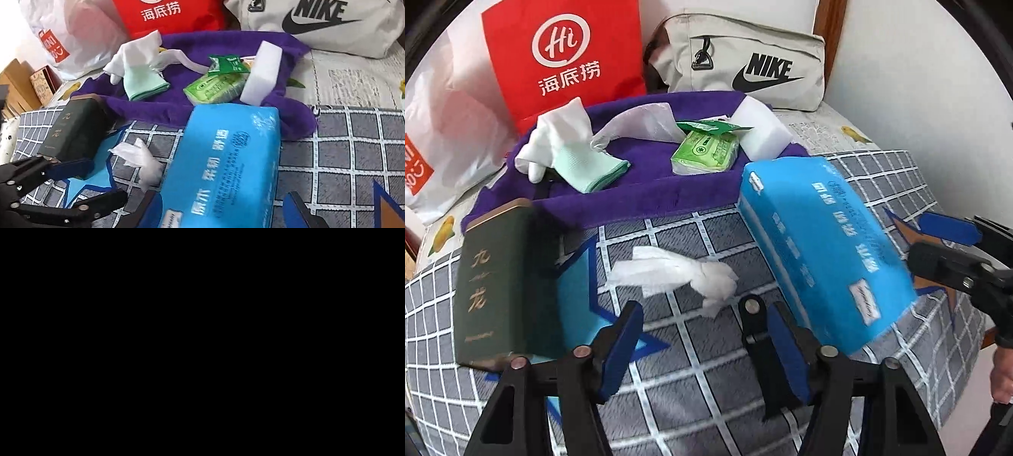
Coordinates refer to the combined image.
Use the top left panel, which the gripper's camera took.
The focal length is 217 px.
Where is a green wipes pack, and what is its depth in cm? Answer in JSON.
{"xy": [215, 89], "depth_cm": 27.9}
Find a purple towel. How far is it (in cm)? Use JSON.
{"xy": [236, 46], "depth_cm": 37.5}
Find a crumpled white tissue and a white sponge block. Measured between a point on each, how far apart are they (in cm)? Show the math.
Crumpled white tissue: pixel (142, 159), depth ≈ 25.0 cm
White sponge block: pixel (261, 75), depth ≈ 24.3 cm
Difference in the image plane ≈ 17.3 cm
Depth difference = 25.0 - 24.3 = 0.7 cm
Total distance = sqrt(difference in the image plane^2 + depth difference^2) = sqrt(17.3^2 + 0.7^2) = 17.3 cm
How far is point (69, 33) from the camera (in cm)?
34.9
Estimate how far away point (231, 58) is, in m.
0.356
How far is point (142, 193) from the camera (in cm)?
24.1
